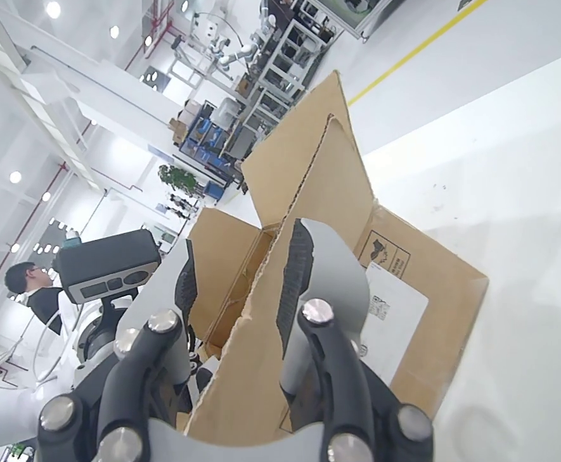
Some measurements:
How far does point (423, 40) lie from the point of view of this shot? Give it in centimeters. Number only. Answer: 224.1
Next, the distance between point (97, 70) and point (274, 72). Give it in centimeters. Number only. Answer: 310.6
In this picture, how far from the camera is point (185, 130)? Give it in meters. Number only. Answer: 5.508
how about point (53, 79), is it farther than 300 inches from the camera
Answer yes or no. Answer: No.
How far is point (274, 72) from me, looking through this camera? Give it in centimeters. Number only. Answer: 505.0
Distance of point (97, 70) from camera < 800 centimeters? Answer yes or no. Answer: Yes.
